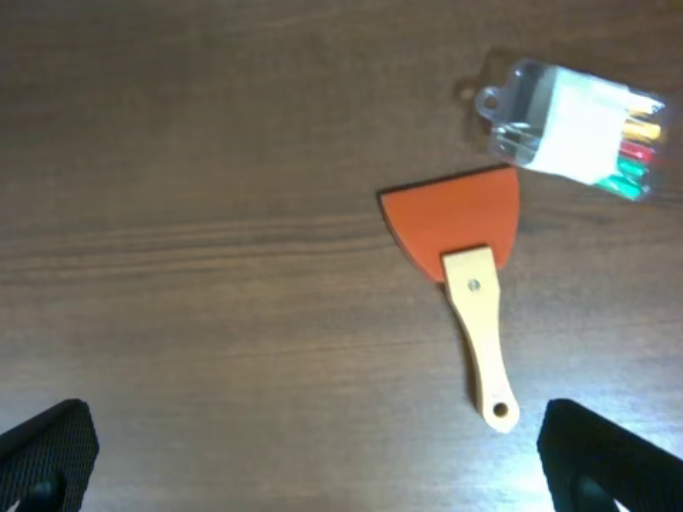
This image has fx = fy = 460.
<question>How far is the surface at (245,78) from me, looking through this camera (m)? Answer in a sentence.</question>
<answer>From where the picture was taken, the surface at (245,78) is about 0.351 meters away.</answer>
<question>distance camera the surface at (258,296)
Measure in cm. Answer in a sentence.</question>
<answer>The depth of the surface at (258,296) is 34.8 centimeters.</answer>
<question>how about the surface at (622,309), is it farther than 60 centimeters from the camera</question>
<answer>nope</answer>
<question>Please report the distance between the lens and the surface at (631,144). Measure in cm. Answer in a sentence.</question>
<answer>Along the camera's viewing axis, the surface at (631,144) is 32.0 centimeters out.</answer>
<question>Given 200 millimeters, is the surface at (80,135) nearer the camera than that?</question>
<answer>nope</answer>
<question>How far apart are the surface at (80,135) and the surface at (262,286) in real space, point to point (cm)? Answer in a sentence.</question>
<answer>The 3D distance between the surface at (80,135) and the surface at (262,286) comes to 18.9 centimeters.</answer>
